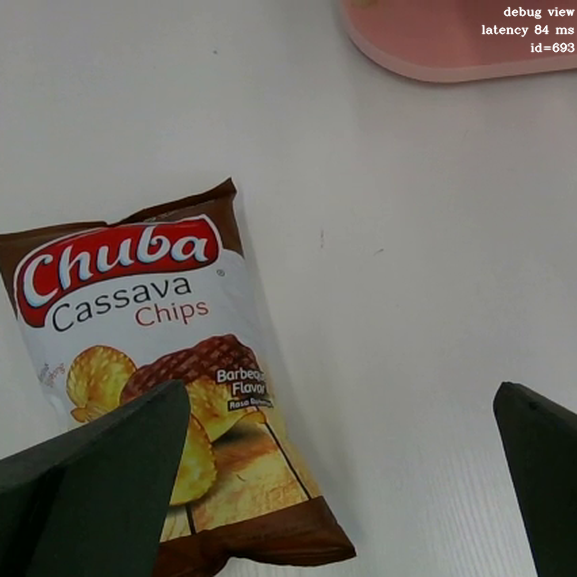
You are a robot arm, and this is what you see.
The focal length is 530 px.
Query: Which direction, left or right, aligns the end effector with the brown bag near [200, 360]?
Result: left
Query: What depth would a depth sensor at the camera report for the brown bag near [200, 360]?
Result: ~12 inches
